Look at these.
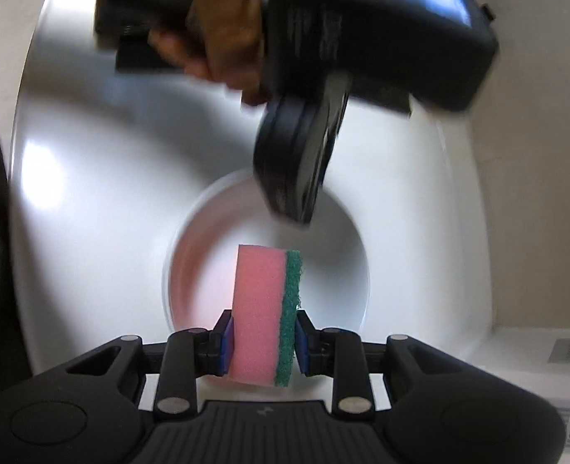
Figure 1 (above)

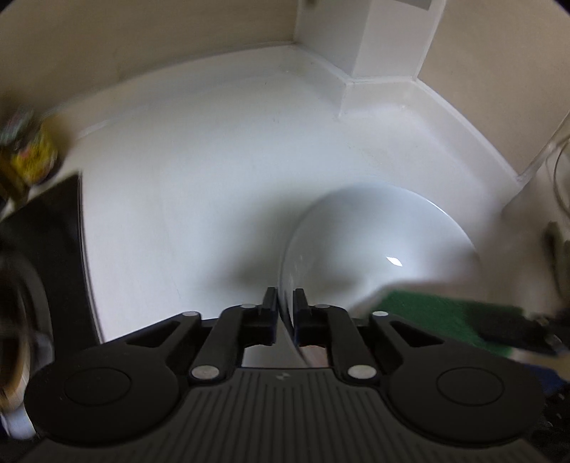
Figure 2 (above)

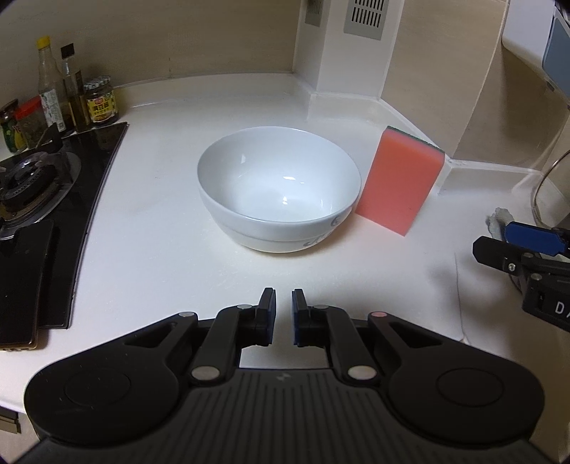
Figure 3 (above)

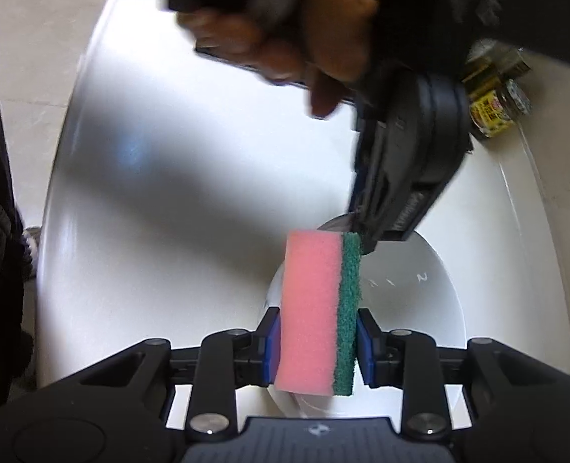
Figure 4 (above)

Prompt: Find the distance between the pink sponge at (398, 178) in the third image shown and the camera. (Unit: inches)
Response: Roughly 10.2 in

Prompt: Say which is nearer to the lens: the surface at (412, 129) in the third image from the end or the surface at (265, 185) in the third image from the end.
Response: The surface at (265, 185) in the third image from the end

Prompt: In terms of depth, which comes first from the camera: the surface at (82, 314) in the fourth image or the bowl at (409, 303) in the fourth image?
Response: The surface at (82, 314) in the fourth image

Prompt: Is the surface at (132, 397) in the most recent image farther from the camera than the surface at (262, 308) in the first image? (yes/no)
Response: No

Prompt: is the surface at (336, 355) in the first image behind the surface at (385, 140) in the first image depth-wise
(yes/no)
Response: No

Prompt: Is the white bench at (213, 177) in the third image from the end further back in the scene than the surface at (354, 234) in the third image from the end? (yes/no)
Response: Yes

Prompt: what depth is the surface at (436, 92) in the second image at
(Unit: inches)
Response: Roughly 12.6 in

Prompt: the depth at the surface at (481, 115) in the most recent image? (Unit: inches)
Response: Roughly 20.6 in

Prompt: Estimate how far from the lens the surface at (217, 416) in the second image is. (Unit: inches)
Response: Roughly 1.8 in

